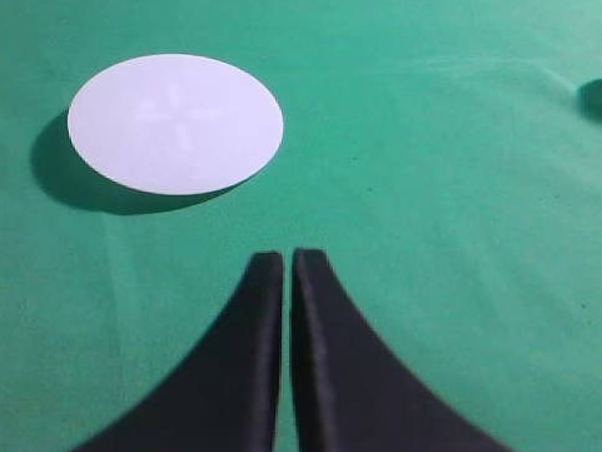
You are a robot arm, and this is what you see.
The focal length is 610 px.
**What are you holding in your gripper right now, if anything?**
Nothing can be seen held between the gripper's fingers.

**I need to center on the white round plate near [175, 123]. Shift left or right?**
Left.

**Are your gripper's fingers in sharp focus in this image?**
No, they look blurry.

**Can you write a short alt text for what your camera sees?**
A pale round disc like a plate lies on a green surface, with dark gripper fingers in the foreground.

**Camera distance of the white round plate near [175, 123]? A rough figure will do.**
346 millimeters.

